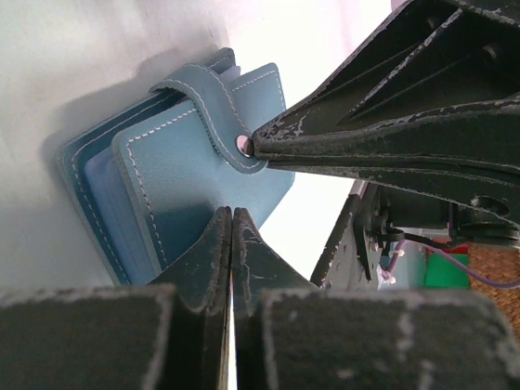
The wallet located at column 156, row 167: left or right of the hand? left
